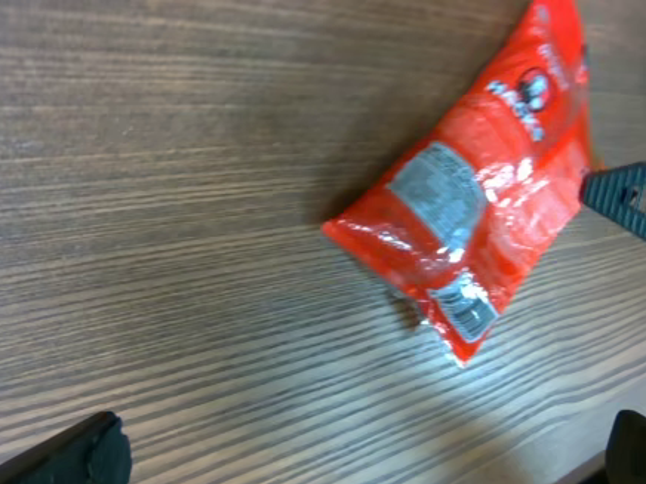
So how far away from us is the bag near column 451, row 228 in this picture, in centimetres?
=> Around 20.5 cm.
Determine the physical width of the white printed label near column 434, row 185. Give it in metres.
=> Close to 0.039 m.
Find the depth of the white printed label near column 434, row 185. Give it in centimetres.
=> The white printed label near column 434, row 185 sits about 20.2 cm away.
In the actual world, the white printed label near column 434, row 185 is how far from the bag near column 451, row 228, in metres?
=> Close to 0.020 m.
